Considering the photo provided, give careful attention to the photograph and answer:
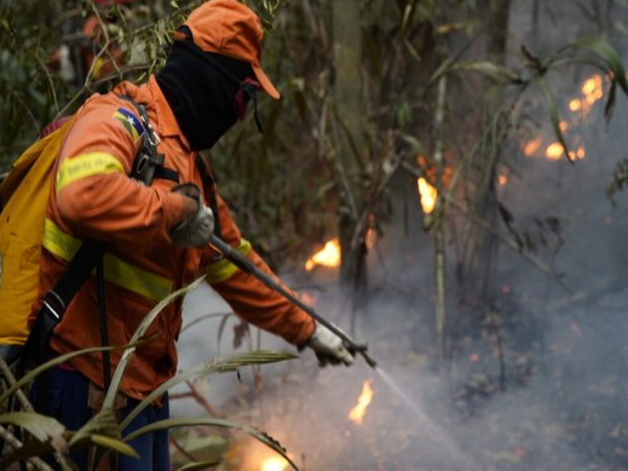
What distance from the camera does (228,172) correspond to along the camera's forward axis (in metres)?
6.00

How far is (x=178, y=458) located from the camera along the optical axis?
372 centimetres

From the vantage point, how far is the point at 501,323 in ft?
15.8

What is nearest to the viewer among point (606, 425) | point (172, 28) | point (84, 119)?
point (84, 119)

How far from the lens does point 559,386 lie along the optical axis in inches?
165

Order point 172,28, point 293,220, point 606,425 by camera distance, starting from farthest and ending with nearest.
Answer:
point 293,220
point 606,425
point 172,28

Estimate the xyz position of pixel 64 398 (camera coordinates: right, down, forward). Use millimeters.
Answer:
(-897, 588, 2284)

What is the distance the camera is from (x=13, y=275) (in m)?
2.09

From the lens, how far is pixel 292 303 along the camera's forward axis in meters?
2.97

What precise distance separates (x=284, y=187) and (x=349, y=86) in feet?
5.25

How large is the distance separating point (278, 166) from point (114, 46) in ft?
9.05

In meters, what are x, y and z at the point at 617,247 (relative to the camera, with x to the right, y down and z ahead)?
(2.40, 0.10, 5.09)

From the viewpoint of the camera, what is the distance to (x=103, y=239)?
2041 millimetres

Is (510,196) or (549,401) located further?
(510,196)

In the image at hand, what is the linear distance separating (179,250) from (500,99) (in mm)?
3043

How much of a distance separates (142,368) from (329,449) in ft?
6.03

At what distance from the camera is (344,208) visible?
4.55m

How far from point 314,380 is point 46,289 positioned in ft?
8.70

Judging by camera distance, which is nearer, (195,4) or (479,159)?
(195,4)

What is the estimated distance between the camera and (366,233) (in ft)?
14.5

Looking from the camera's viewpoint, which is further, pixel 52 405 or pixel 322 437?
pixel 322 437

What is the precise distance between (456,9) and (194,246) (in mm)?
5105

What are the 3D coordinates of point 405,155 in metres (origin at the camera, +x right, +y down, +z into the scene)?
(0.67, -0.58, 4.68)
